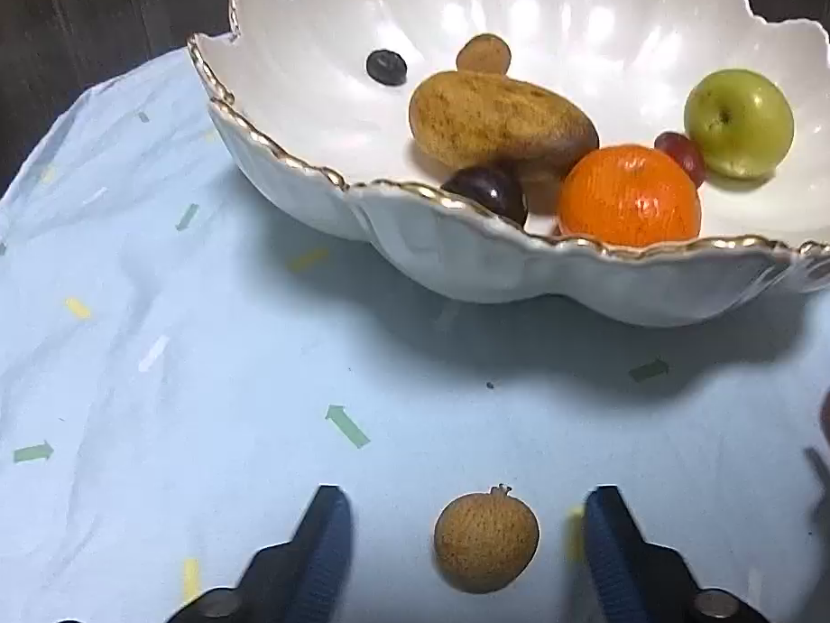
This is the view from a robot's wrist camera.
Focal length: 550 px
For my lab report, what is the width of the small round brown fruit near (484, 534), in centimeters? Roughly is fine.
I'd estimate 2 cm.
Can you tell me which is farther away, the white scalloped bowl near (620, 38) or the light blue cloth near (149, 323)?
The white scalloped bowl, I'd say.
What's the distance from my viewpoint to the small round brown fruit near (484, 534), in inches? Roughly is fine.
It's about 4 in away.
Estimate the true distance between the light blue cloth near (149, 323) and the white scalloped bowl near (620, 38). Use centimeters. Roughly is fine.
That's roughly 28 cm.
